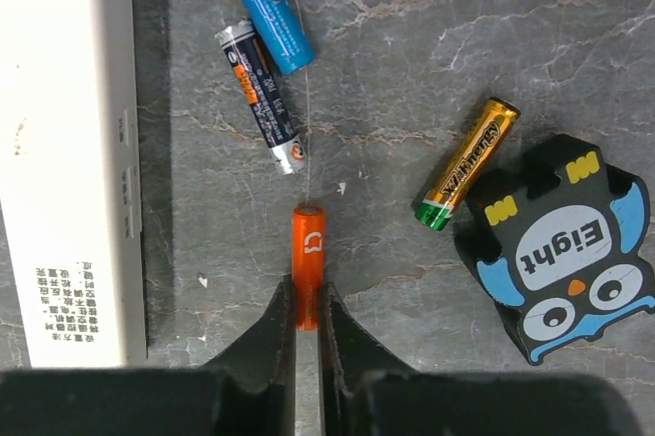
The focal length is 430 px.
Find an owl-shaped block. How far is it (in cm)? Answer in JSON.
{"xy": [561, 250], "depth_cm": 13.2}
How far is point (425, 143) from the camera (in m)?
0.135
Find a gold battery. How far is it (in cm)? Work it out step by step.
Location: (468, 159)
Endpoints: (426, 225), (507, 102)
Size in the image = √((507 - 426)² + (225 - 102)²) = 147 px
Real size ≈ 4.2 cm
Distance from the camera = focal length · real size / size in the image = 430 · 4.2 / 147 = 12.3 cm
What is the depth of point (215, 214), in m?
0.139
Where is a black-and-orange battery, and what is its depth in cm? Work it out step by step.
Location: (259, 96)
Endpoints: (232, 26), (298, 167)
Size in the image = √((298 - 232)² + (167 - 26)²) = 156 px
Real size ≈ 4.0 cm
Distance from the camera = focal length · real size / size in the image = 430 · 4.0 / 156 = 11.0 cm
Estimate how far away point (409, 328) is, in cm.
16.4
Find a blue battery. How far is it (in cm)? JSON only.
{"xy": [279, 35], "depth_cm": 11.0}
